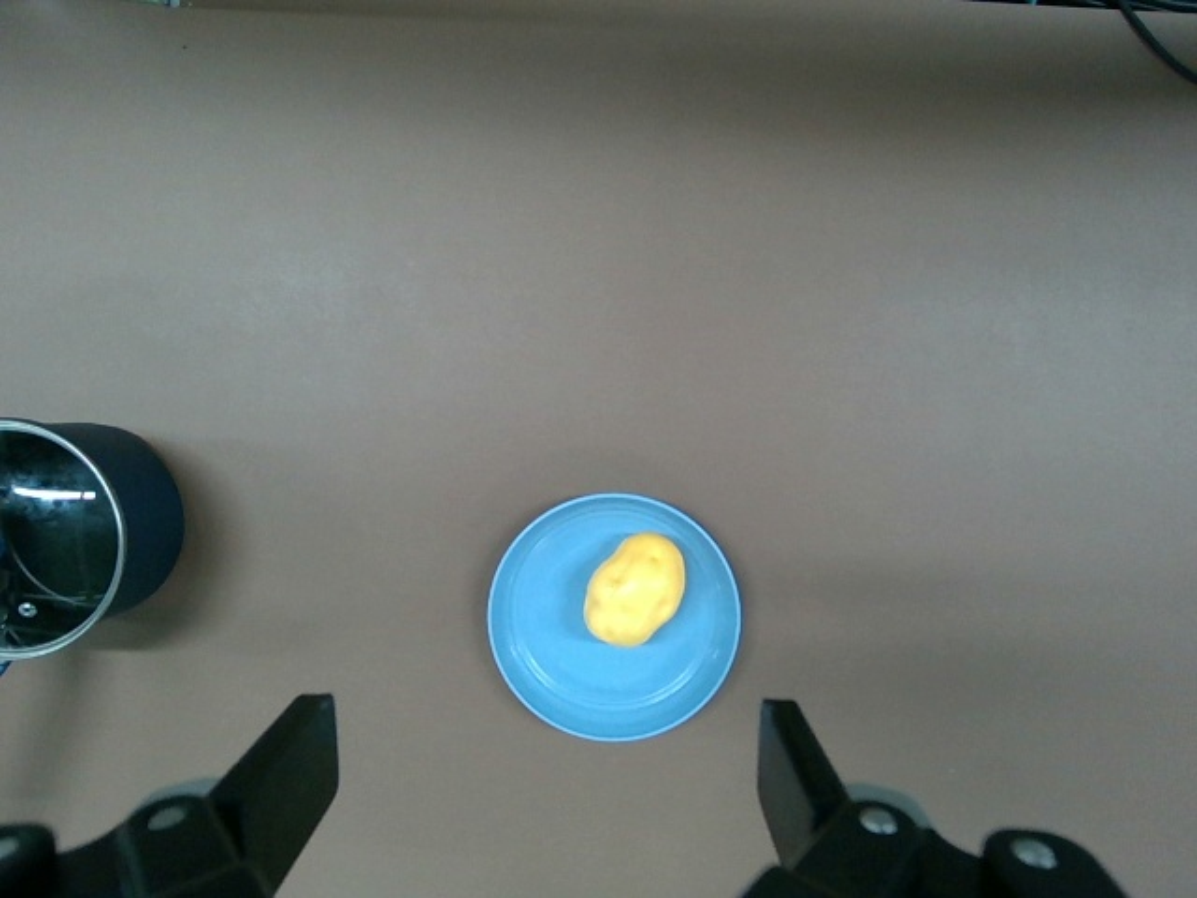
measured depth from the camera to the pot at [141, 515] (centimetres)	53.0
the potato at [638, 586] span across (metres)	0.065
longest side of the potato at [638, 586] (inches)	3.6
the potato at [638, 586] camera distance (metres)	0.542
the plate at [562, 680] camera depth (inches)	23.2
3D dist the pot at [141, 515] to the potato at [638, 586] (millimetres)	372
